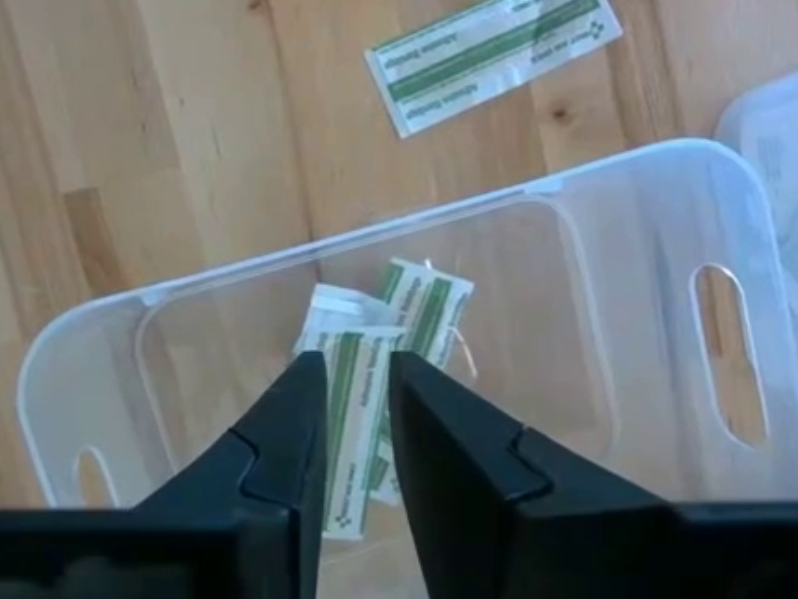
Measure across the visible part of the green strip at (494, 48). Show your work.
Real size: about 8.6 cm
Edges: (390, 97), (598, 0)
Size in pixels = sqrt((598 - 390)^2 + (97 - 0)^2) = 230 px
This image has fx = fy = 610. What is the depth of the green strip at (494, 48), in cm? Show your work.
Distance = focal length * real size / size in pixels = 610 * 8.6 / 230 = 22.8 cm
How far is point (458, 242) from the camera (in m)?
0.228
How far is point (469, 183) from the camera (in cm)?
22.8
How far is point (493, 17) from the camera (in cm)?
22.2
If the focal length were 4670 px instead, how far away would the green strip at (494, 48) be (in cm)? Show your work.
Distance = focal length * real size / size in pixels = 4670 * 8.6 / 230 = 174.6 cm
